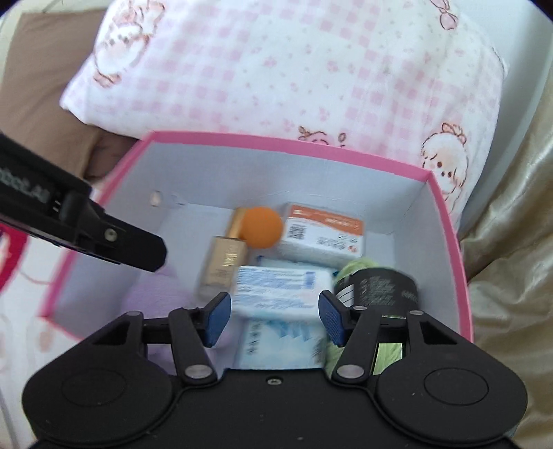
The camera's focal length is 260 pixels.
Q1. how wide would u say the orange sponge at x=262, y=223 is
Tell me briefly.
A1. To grasp the orange sponge at x=262, y=223, the gripper must open about 4.0 centimetres.

